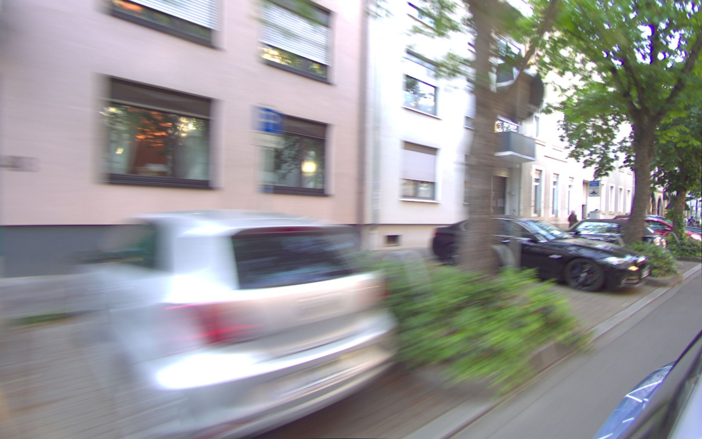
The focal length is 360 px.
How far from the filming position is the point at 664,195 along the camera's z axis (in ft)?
132

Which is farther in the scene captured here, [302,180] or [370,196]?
[370,196]

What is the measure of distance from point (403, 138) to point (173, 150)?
23.6 feet

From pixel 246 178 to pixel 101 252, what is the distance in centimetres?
521

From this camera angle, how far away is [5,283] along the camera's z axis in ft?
18.2

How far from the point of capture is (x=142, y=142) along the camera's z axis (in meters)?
12.2

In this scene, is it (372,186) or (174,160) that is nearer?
(174,160)

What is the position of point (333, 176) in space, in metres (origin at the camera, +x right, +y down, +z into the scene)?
(-0.37, -1.06, 10.16)

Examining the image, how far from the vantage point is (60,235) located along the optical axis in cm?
634

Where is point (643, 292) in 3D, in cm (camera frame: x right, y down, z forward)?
(584, 147, 714)

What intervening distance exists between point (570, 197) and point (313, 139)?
1894cm

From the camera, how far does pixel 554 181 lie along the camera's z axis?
20491 mm

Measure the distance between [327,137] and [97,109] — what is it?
538 centimetres

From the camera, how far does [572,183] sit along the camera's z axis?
904 inches

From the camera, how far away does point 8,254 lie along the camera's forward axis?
19.4ft

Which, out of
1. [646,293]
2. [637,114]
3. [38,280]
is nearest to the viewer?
[38,280]

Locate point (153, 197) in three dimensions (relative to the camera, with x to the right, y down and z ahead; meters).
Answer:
(-3.87, -0.35, 7.26)

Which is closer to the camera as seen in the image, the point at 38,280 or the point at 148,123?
the point at 38,280

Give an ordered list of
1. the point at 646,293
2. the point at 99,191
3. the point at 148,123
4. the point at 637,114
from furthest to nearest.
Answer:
the point at 148,123, the point at 637,114, the point at 646,293, the point at 99,191

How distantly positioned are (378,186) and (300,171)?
2.68 metres

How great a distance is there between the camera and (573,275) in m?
7.47

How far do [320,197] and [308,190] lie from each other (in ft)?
1.27

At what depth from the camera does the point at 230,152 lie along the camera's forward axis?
8256mm
